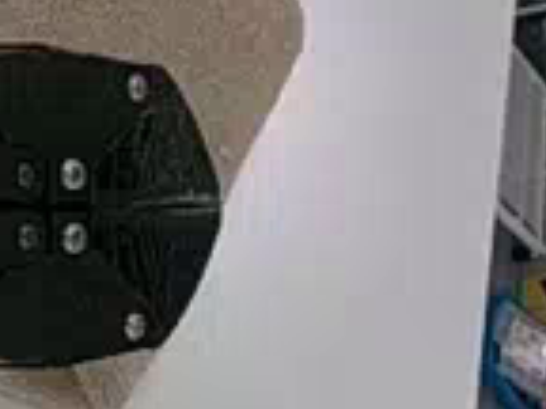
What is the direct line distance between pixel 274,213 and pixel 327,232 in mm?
around 34 millimeters
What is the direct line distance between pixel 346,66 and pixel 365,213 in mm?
around 76 millimeters
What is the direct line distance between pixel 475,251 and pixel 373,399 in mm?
around 128 millimeters
